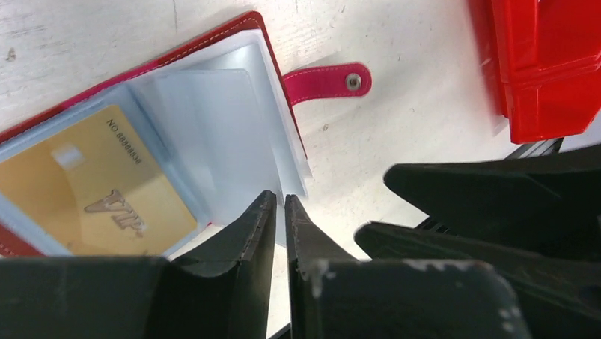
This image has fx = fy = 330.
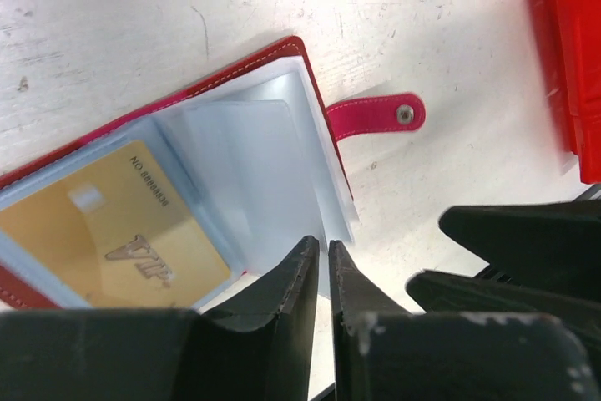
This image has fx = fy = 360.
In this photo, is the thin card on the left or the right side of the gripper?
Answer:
Left.
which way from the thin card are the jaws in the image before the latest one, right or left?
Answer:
Right.
